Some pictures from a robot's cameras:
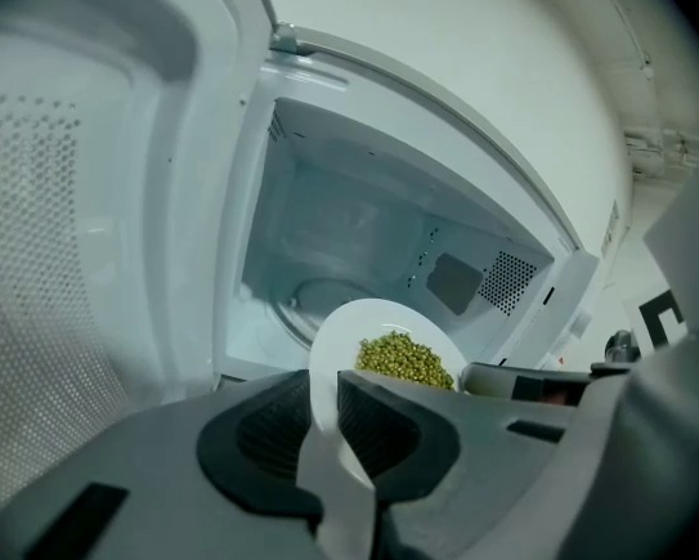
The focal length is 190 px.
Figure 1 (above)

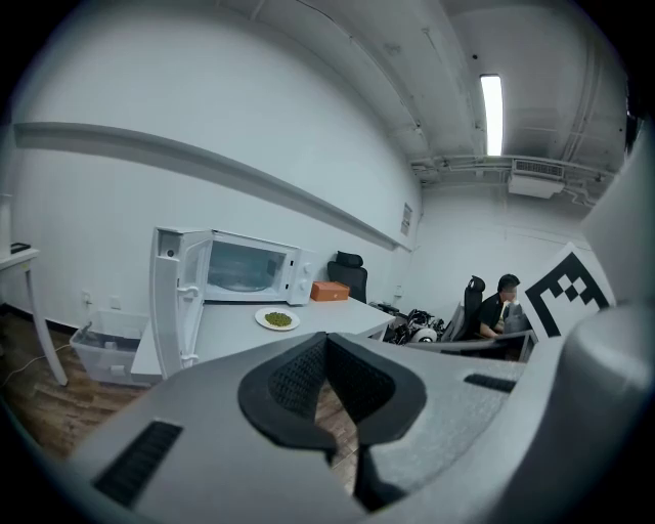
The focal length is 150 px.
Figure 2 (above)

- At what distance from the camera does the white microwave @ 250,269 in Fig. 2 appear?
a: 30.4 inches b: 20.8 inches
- a
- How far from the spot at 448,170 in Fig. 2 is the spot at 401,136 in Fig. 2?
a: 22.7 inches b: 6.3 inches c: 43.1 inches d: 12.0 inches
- c
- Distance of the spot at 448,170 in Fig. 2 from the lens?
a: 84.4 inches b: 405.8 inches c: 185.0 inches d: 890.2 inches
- a
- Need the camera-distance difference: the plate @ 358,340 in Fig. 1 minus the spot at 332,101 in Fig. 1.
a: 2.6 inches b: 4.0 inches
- a
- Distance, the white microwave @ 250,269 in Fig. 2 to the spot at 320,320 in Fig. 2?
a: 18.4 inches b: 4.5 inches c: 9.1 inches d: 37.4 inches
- a
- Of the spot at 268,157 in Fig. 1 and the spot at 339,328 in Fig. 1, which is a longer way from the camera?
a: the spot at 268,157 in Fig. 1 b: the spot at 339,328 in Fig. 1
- b
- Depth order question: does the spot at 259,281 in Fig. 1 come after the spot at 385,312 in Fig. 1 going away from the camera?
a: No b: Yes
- b
